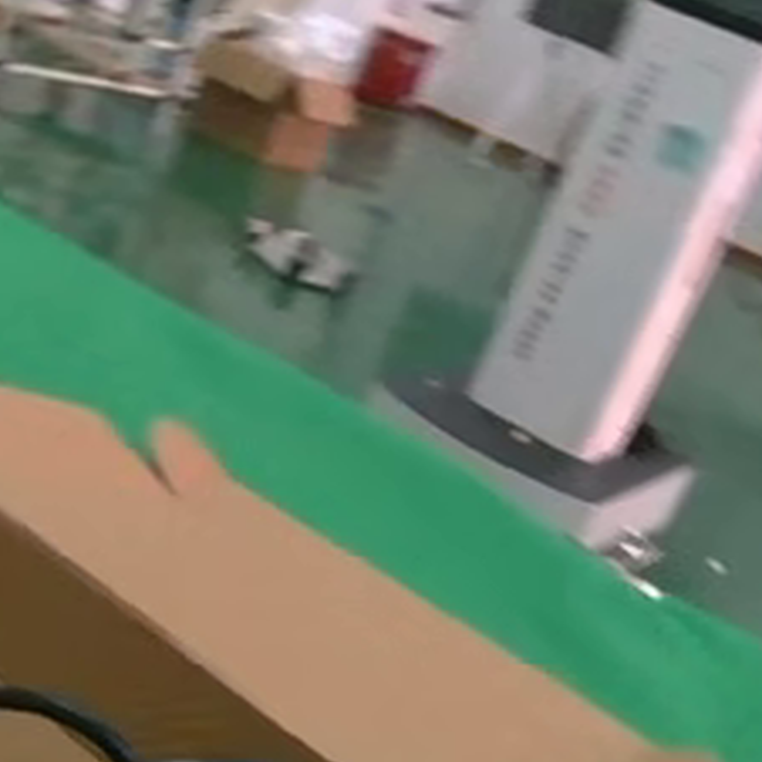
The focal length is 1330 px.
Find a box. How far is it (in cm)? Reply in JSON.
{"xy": [274, 116], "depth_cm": 565.6}
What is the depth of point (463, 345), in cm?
415.1
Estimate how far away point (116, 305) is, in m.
0.827
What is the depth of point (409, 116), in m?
7.216
